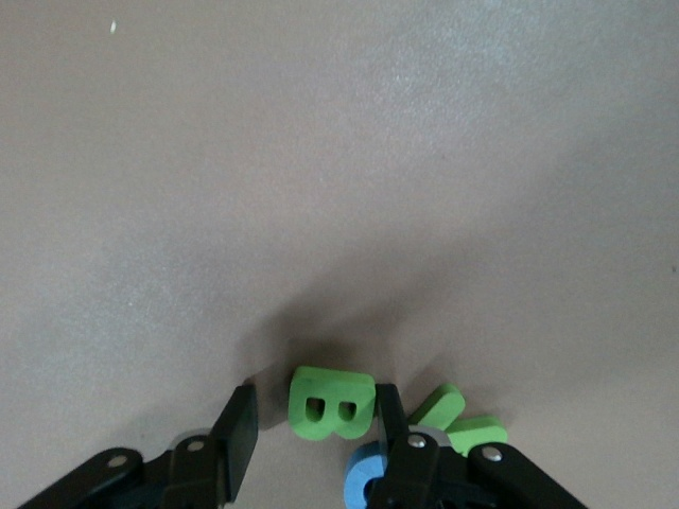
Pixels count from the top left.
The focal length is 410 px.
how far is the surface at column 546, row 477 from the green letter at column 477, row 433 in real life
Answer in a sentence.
The estimated distance from the surface at column 546, row 477 to the green letter at column 477, row 433 is 5.1 centimetres.
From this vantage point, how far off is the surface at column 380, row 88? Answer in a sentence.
The distance from the camera to the surface at column 380, row 88 comes out to 13.6 centimetres.
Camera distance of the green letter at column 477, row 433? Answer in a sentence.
The green letter at column 477, row 433 is at a depth of 14.7 centimetres.
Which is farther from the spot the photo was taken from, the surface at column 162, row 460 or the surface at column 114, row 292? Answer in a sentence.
Depth comparison of the surface at column 162, row 460 and the surface at column 114, row 292: the farther is the surface at column 114, row 292.
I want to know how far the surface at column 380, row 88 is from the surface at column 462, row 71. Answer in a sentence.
distance from the surface at column 380, row 88 to the surface at column 462, row 71 is roughly 2.7 centimetres
